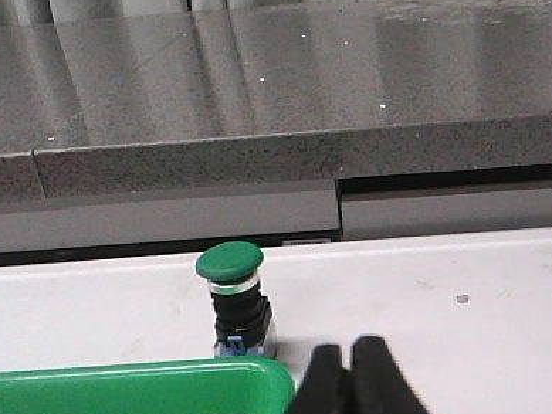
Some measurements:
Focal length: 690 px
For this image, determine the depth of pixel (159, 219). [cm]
approx. 57.7 cm
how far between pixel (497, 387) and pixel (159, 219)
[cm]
approx. 30.7 cm
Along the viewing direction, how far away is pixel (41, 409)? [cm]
approx. 42.1 cm
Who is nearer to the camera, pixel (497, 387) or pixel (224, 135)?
pixel (497, 387)
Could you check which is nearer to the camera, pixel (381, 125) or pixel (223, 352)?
pixel (223, 352)
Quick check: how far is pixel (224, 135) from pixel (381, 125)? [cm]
approx. 12.0 cm
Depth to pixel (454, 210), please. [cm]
approx. 54.6 cm
